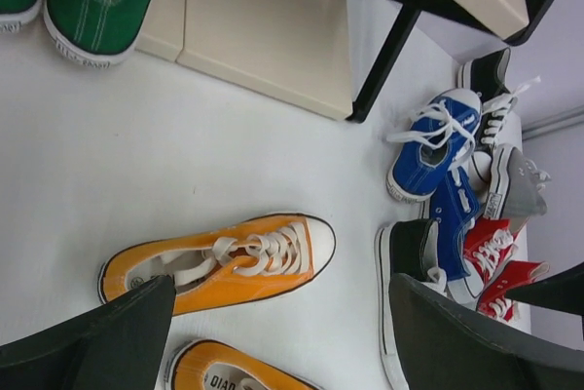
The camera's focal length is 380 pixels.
Q: A speaker who always confuses left and right asks for 'the right one' of the black shoe @ 405,246 and the green shoe @ 93,33 in this picture. Which do they actually want, the black shoe @ 405,246 or the green shoe @ 93,33?
A: the green shoe
Q: With col = 1 - int(2 * x / width), which index would the green shoe @ 93,33 get, column 0 or column 1?
A: column 1
Q: To get the orange shoe @ 219,385 sliding away from the white toe cap @ 321,233, which side of it do I hit, right or left, camera view?
A: right
Q: Which direction, right or left, do you sweep the black shoe @ 405,246 to get it farther from the gripper, as the camera sees it?
A: right
Q: If the orange shoe @ 219,385 slid a bit rightward in the camera's view, would the room between it and the gripper become smaller or larger?
A: smaller
Q: Starting at the camera, which would the arm touch after the shorter straight move, the green shoe @ 93,33 or the black shoe @ 405,246?
A: the green shoe
